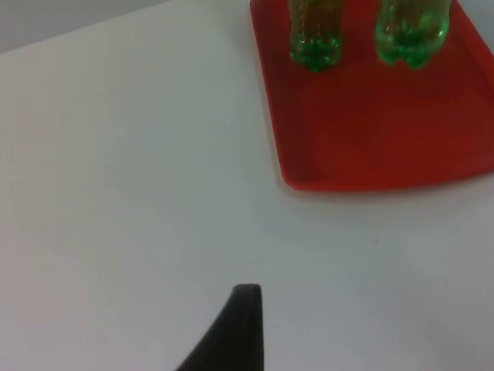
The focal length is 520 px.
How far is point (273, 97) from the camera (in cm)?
57.6
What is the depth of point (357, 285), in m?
0.434
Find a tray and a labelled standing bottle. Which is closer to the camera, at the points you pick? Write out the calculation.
Tray: at (383, 179), depth ≈ 48.6 cm
Labelled standing bottle: at (315, 14), depth ≈ 55.4 cm
Compare the depths: 48.6 < 55.4
Answer: tray
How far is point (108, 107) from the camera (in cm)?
60.1
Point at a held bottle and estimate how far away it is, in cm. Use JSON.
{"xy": [414, 15], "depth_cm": 43.7}
